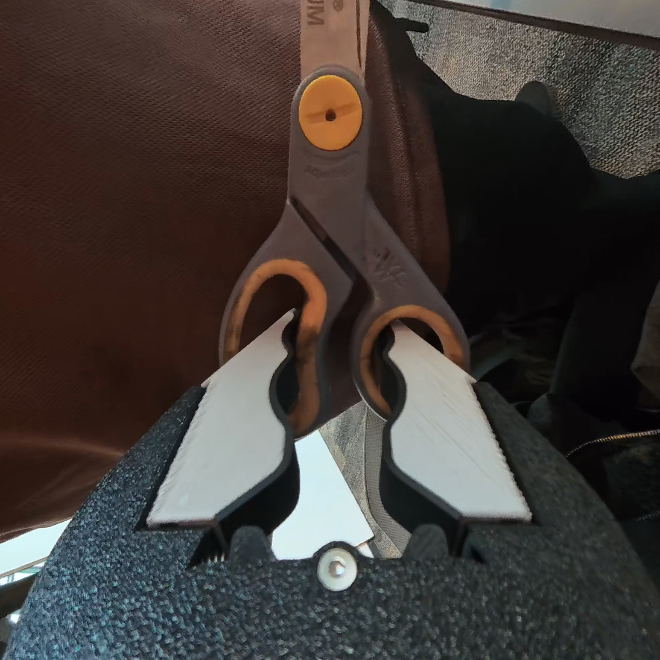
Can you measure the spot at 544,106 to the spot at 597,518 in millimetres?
965
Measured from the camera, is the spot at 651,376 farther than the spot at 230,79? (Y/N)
Y.
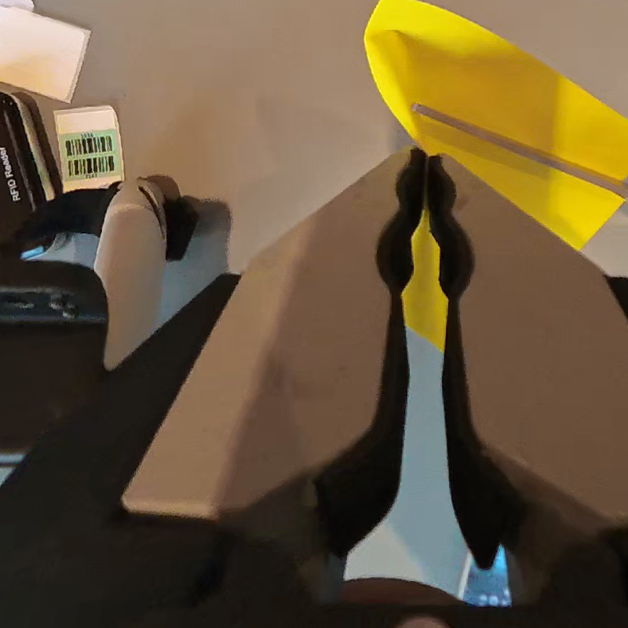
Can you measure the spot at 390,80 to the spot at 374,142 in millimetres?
116
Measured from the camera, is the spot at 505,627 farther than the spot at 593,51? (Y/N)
N.
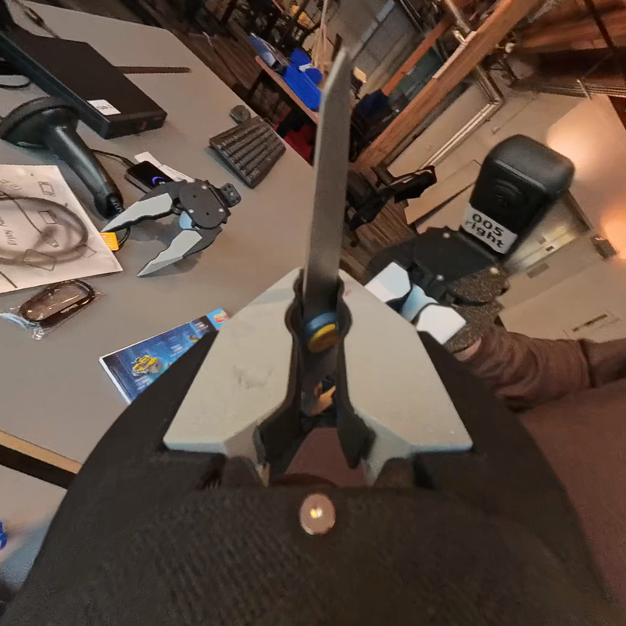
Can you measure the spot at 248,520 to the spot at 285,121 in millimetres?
2535
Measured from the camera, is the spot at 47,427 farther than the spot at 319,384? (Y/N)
Y.
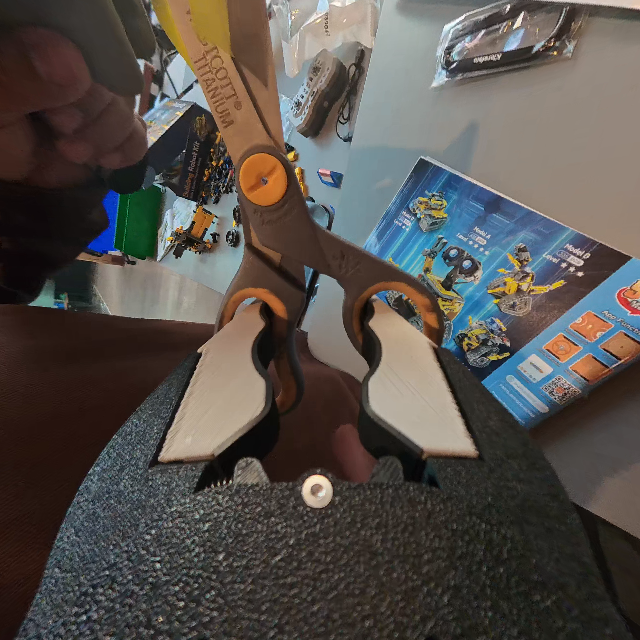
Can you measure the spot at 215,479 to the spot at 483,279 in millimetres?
193
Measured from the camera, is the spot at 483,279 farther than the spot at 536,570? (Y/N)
Y.
